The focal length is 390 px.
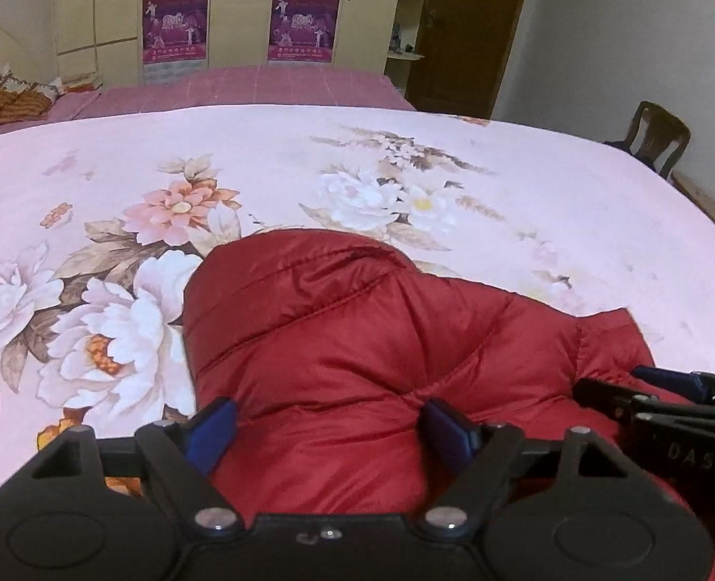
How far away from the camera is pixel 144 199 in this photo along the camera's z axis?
0.882ft

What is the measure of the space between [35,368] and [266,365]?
140 millimetres

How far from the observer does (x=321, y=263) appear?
15.0cm

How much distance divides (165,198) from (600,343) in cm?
31.2

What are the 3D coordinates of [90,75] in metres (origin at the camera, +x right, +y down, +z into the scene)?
(-1.464, -1.258, 1.566)

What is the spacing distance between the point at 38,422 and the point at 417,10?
2.939 meters

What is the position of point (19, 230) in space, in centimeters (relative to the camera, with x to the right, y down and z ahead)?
(-26.8, -5.5, 22.2)

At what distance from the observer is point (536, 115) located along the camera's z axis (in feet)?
8.431

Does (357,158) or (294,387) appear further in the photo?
(357,158)

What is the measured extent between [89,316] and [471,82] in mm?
3165

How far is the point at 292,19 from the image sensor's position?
176.5cm

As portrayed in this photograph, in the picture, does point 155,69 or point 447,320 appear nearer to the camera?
point 447,320

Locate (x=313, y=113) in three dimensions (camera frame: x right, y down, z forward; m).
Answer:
(-0.052, -0.224, 0.456)

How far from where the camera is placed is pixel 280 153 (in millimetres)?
350

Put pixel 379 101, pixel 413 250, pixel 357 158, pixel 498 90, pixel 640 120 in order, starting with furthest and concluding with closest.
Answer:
pixel 498 90
pixel 640 120
pixel 379 101
pixel 357 158
pixel 413 250

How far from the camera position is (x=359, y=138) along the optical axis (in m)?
0.410

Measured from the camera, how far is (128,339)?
0.178m

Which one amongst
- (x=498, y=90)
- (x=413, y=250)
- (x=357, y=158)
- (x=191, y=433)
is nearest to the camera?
(x=191, y=433)

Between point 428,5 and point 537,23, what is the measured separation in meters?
0.924

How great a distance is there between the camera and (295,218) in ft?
0.887

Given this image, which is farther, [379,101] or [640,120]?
[640,120]

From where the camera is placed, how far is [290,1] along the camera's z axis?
5.545 ft

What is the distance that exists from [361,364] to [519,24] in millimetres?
3378
